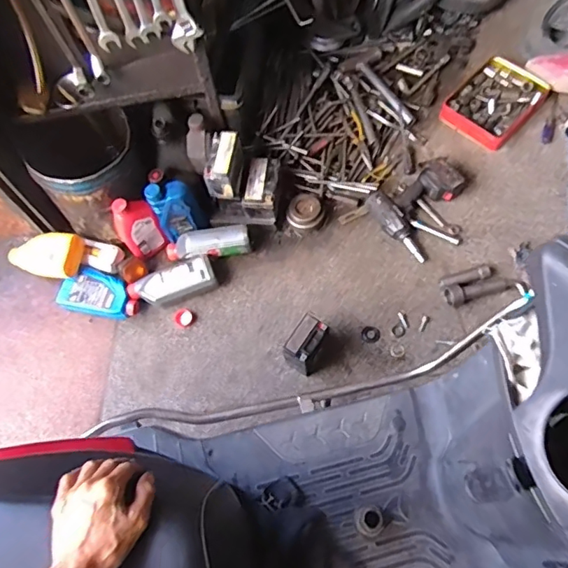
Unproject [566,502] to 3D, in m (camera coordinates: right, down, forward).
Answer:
(0.213, 0.165, 0.398)

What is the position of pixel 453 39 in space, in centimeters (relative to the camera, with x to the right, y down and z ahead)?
(54.4, -78.3, 168.9)

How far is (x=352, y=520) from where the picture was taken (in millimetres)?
873

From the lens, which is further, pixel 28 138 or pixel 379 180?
pixel 379 180

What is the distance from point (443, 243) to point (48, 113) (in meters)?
1.06

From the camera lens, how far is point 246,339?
1.39m

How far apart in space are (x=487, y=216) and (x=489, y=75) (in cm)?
48.0

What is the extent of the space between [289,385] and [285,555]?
565mm

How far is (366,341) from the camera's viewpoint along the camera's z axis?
1.36m

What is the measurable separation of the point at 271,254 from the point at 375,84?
64.3 centimetres

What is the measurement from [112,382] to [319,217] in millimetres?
705

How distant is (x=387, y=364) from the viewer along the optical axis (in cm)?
132.6

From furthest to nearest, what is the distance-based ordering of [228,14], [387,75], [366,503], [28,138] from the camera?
[387,75], [228,14], [28,138], [366,503]

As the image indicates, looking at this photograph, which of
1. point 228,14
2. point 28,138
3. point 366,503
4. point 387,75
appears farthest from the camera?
point 387,75

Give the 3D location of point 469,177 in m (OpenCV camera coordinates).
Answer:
(0.534, -0.306, 1.516)

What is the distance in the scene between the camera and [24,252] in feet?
4.76

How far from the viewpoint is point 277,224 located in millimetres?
1517

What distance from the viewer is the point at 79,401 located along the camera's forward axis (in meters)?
1.36

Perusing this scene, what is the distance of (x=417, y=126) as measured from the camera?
1.59 meters

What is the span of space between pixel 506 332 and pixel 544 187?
109.2 cm

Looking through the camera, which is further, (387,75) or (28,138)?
(387,75)

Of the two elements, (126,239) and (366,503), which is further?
(126,239)

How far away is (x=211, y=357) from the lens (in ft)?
4.55
